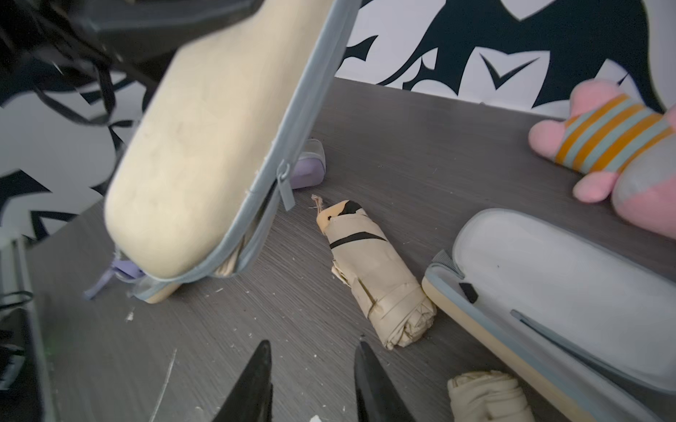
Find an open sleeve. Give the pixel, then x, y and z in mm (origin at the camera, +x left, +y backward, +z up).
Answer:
(570, 280), at (-230, -260, -65)

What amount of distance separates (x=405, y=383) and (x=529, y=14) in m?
0.502

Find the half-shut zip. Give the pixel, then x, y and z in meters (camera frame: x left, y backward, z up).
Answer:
(283, 182), at (0.026, -0.112, 0.012)

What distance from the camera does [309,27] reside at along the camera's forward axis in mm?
99

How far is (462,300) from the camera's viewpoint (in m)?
0.209

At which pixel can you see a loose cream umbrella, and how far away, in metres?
(378, 280), 0.239 metres

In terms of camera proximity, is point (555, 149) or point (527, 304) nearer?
point (527, 304)

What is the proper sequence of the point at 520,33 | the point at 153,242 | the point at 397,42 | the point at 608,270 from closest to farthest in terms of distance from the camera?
the point at 153,242
the point at 608,270
the point at 520,33
the point at 397,42

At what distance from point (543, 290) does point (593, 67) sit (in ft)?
1.097

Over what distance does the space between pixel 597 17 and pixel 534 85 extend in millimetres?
93

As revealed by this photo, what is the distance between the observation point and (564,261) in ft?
0.867

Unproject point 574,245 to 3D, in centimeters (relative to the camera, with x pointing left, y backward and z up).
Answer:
(-23.8, -26.4, -3.2)

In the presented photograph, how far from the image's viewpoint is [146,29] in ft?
0.330

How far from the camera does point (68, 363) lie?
28.1cm

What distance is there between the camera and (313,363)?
24.7 cm

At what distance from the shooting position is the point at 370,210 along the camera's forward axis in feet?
1.160

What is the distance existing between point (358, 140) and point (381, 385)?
0.430 m

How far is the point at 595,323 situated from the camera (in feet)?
0.781

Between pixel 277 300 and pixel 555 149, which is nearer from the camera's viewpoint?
pixel 277 300

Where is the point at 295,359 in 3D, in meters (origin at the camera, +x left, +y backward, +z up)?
(0.046, -0.251, -0.145)
